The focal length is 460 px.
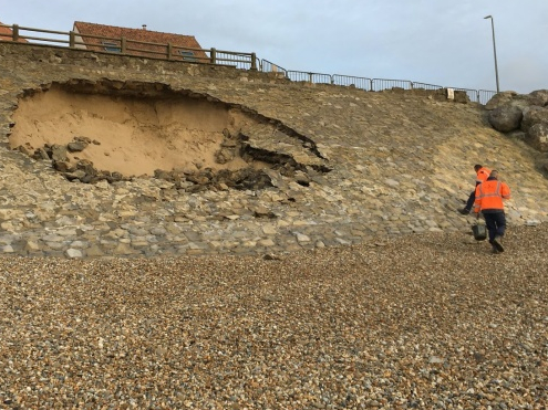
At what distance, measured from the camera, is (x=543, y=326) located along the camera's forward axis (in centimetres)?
511

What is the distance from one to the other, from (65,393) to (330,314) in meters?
2.96

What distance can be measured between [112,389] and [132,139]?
39.7 ft

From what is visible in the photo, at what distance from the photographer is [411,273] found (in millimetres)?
7463

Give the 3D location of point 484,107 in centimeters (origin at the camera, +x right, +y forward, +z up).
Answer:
(955, 2177, 444)

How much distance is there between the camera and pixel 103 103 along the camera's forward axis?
1458cm

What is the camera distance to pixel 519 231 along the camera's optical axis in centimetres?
1218

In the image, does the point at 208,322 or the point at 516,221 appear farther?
the point at 516,221

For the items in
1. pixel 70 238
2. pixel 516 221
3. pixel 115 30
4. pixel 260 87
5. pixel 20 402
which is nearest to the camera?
pixel 20 402

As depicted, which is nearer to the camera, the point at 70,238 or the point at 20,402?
the point at 20,402

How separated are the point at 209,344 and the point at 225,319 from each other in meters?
0.64

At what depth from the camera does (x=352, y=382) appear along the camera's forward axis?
12.5 ft

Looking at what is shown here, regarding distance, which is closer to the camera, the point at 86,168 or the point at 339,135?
the point at 86,168

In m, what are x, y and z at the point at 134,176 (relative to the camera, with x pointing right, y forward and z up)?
(-3.80, 12.43, 0.79)

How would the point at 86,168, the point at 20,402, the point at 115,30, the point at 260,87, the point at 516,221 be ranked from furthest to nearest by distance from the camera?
1. the point at 115,30
2. the point at 260,87
3. the point at 516,221
4. the point at 86,168
5. the point at 20,402

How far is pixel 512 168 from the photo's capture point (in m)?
16.7

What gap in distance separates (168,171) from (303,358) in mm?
9810

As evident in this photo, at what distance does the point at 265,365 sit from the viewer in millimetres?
4073

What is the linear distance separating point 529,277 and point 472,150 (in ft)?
36.1

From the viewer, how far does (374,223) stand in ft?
37.0

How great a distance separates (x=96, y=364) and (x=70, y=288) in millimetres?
2256

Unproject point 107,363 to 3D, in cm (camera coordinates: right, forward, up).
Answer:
(-145, 396, -138)

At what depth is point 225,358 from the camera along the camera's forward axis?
13.7 ft
